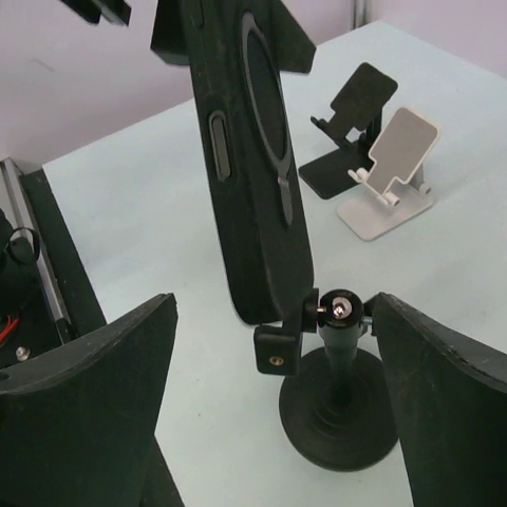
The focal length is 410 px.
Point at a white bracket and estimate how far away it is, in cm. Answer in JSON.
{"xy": [393, 200], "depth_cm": 45.8}
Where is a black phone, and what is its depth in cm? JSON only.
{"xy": [238, 42], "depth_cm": 11.4}
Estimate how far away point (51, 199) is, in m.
0.61
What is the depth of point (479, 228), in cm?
48.4
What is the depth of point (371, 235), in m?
0.49
